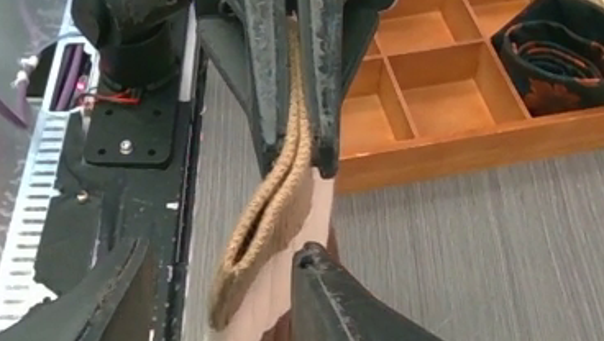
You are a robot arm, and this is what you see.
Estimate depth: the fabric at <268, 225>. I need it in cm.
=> 14.1
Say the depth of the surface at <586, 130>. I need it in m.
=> 0.551
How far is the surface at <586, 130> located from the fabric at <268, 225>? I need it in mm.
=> 466
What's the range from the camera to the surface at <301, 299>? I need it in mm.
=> 122
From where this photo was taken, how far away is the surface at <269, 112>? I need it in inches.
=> 6.0
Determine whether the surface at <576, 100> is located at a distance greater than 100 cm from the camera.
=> nope
